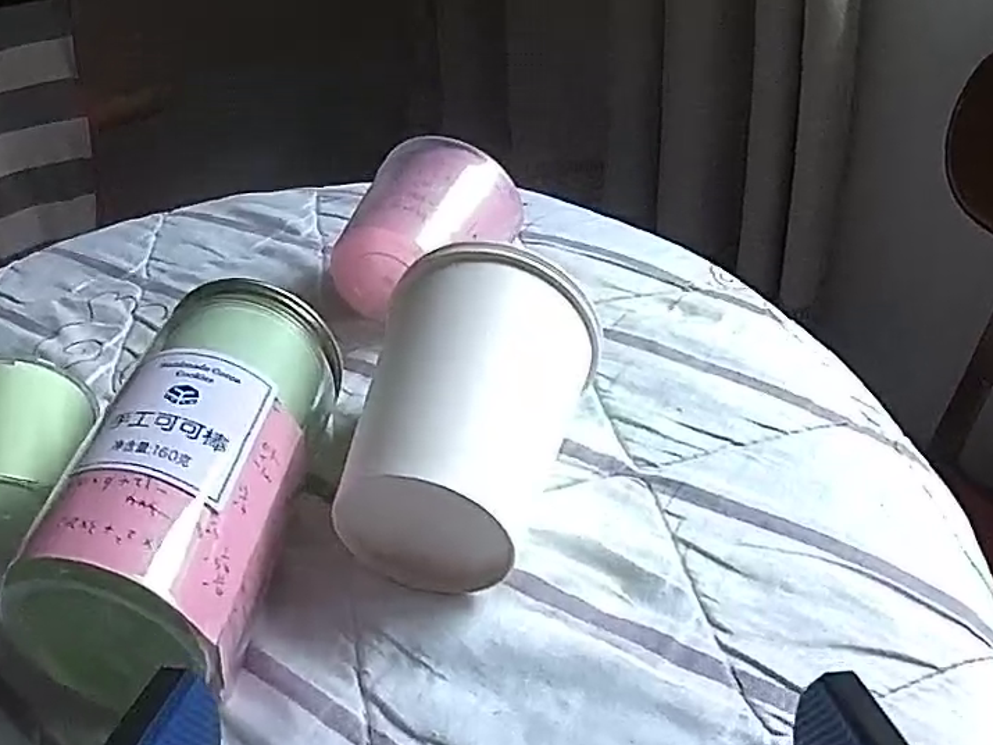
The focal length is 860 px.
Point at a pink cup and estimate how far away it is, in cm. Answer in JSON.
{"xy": [421, 223], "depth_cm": 33.0}
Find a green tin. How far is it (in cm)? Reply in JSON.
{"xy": [171, 495], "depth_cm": 20.1}
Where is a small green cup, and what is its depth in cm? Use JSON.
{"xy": [4, 446], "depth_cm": 24.3}
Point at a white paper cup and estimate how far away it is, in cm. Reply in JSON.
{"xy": [470, 424], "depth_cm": 22.9}
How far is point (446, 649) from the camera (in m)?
0.230
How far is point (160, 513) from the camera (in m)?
0.196
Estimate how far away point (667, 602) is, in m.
0.240
